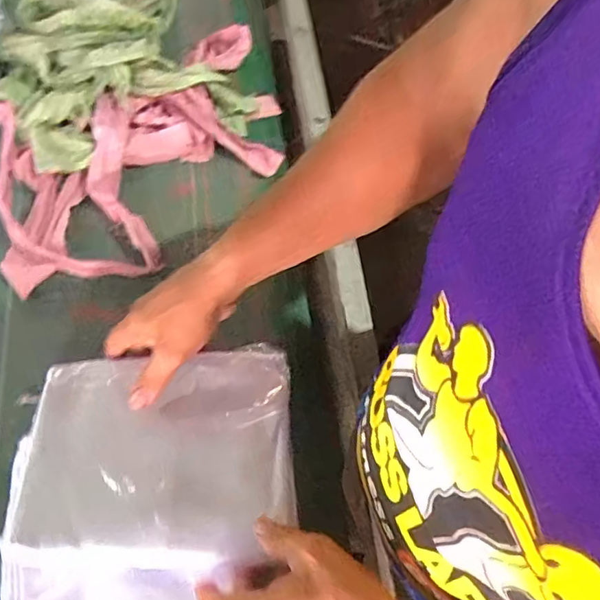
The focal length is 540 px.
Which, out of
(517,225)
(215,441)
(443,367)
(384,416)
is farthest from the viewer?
(215,441)

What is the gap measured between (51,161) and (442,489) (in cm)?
60.6

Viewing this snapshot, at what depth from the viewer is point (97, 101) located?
709 millimetres

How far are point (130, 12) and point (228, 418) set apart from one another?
22.75 inches

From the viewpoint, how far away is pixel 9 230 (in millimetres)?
639

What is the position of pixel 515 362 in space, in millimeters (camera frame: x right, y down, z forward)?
(97, 32, 259)

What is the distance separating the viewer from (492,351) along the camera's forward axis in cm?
27.4

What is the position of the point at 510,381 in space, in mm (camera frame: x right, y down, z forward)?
(97, 41, 262)

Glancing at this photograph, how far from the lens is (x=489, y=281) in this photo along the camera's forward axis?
0.909 feet

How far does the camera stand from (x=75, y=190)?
2.248 feet

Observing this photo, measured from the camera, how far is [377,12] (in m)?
2.239

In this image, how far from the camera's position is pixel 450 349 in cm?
30.4

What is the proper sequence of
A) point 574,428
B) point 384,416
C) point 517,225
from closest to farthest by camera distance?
point 574,428 < point 517,225 < point 384,416

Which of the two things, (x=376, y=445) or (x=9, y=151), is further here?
(x=9, y=151)

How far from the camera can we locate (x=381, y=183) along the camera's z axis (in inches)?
18.06

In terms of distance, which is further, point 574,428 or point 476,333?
point 476,333

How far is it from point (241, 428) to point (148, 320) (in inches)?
4.91

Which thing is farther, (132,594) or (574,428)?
(132,594)

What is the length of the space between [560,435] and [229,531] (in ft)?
0.881

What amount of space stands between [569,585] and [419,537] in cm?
11.7

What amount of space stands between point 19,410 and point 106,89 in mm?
423

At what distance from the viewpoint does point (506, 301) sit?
0.265 meters

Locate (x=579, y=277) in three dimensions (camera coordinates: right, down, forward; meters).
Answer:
(0.107, -0.005, 0.229)
